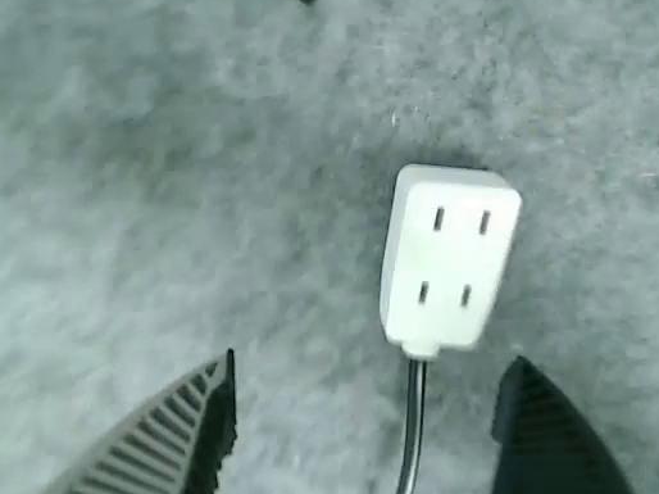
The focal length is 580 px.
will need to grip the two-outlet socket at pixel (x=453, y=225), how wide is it Around 3.1 centimeters
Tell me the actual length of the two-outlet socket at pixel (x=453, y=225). Around 5.2 centimeters
